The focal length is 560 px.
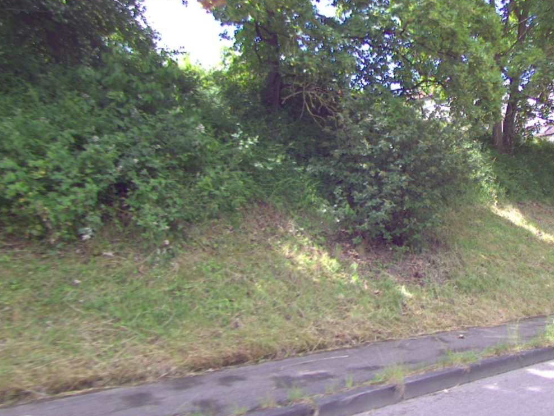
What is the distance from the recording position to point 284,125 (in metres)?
13.0

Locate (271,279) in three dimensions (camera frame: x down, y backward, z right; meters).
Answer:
(0.97, -7.89, -0.06)

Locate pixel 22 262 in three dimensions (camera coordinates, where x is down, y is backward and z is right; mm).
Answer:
(618, -6770, -2940)

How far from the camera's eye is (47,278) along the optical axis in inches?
260

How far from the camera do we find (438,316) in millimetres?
8010

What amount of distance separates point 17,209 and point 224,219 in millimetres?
3096

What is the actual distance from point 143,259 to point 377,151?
4.97 meters

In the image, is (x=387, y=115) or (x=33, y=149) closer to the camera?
(x=33, y=149)

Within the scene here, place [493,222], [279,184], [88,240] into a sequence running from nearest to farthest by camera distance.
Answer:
[88,240], [279,184], [493,222]

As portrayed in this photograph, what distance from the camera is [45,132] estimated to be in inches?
316

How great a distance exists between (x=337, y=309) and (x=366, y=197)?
13.2 feet

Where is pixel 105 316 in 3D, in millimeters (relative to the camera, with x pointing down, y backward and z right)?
(1140, -6240, -1851)

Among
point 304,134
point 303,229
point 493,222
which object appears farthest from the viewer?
point 493,222

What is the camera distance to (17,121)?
8.57m

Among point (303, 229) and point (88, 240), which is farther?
point (303, 229)

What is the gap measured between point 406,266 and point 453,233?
2826 mm

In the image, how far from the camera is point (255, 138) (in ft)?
38.5

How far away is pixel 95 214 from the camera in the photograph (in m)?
8.07

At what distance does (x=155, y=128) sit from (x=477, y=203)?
371 inches

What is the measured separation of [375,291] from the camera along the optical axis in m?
8.59

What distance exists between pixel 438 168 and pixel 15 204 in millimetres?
6904

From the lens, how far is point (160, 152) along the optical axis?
911 cm

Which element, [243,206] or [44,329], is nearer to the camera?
[44,329]
